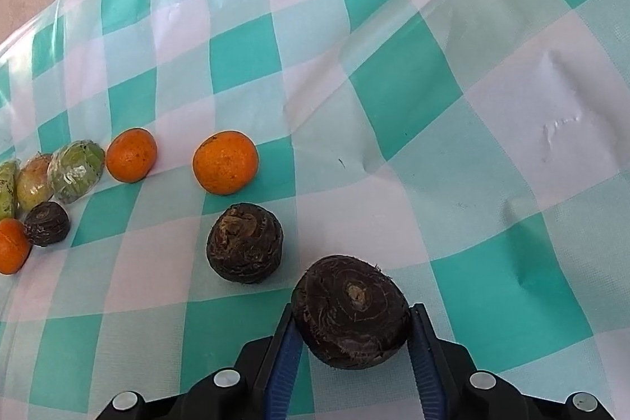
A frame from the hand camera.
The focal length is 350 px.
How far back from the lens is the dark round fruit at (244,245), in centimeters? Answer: 14.4
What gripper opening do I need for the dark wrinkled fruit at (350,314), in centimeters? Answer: 4.1
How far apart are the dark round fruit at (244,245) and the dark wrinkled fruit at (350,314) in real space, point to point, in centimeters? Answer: 6.1
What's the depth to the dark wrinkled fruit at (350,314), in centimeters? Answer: 11.0
